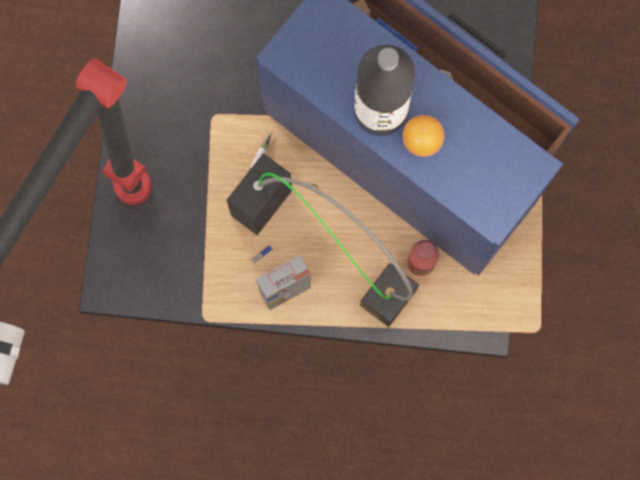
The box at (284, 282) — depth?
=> Roughly 2.78 metres.
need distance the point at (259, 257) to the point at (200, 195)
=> Roughly 0.16 metres.
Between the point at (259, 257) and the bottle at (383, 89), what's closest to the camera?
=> The bottle at (383, 89).
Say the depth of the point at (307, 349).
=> Roughly 3.77 metres.
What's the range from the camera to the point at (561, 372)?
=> Roughly 3.76 metres.
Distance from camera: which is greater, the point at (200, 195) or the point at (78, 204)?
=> The point at (78, 204).
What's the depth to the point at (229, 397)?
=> Roughly 3.76 metres.
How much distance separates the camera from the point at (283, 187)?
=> Roughly 2.87 metres.
